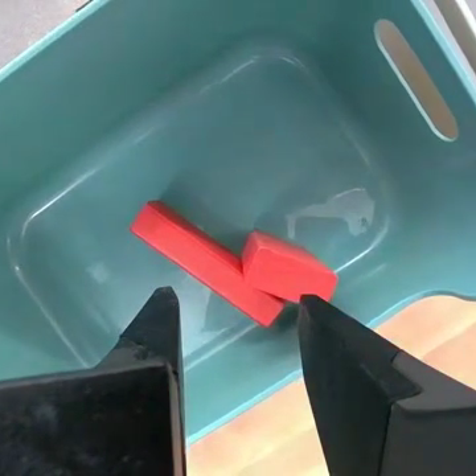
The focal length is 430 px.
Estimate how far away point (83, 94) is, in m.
0.165
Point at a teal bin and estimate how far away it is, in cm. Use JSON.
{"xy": [225, 107], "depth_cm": 20.3}
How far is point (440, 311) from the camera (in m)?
0.213
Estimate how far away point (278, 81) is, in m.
0.201
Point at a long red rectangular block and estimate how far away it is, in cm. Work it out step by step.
Position in the image: (160, 226)
Edges: (140, 213), (279, 312)
Apparent span = √((279 - 140)² + (312 - 213)²) = 171 px
Physical span ≈ 7.3 cm
Distance from the camera = focal length · physical span / apparent span = 430 · 7.3 / 171 = 18.4 cm
